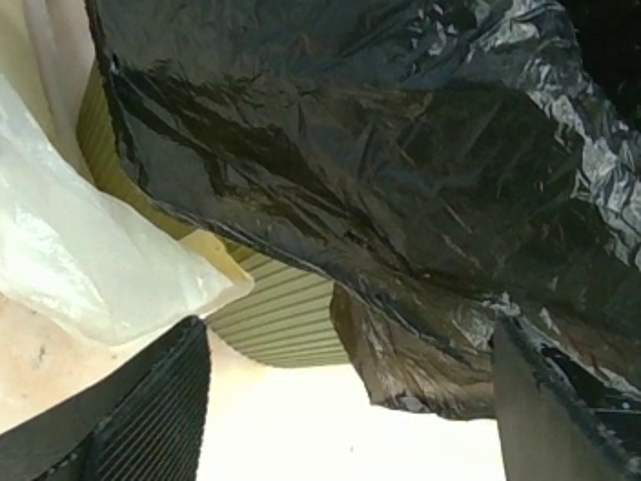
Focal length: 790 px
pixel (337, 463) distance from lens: 42.9 centimeters
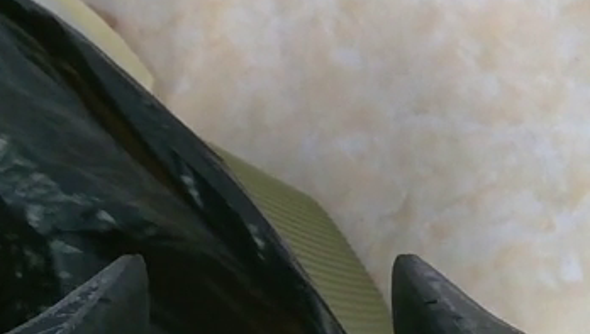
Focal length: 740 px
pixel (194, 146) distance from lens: 19.8 centimeters
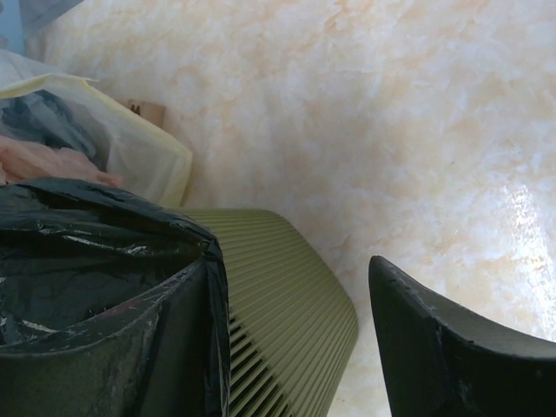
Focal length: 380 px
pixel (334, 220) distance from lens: 39.2 centimeters
